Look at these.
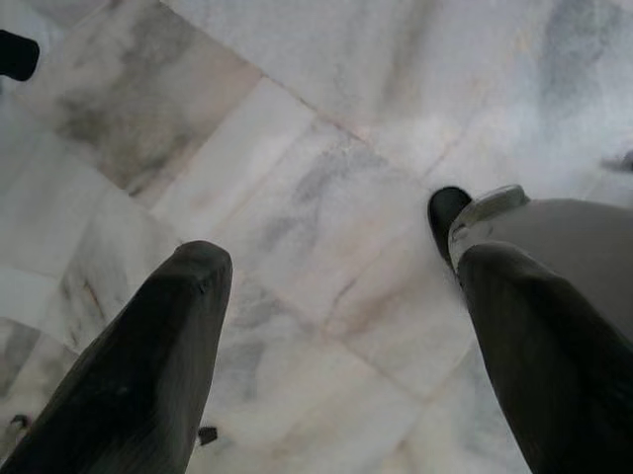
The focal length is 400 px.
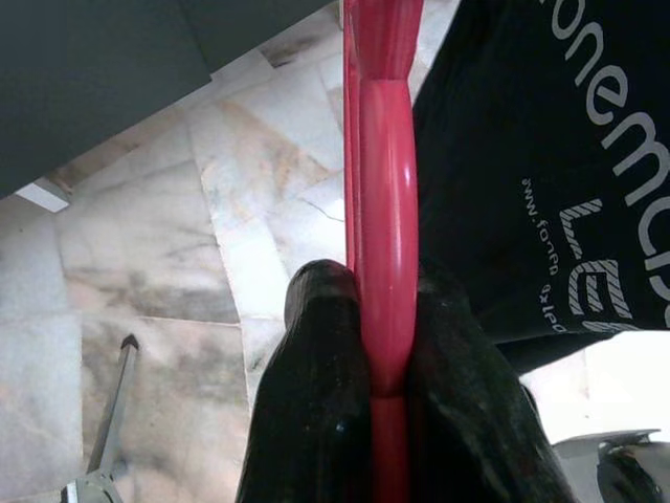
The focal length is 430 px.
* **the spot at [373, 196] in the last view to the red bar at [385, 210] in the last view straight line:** 0.1 inches
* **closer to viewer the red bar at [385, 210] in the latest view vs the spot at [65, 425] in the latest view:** the red bar at [385, 210] in the latest view
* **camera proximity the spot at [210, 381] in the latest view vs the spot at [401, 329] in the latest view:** the spot at [401, 329] in the latest view
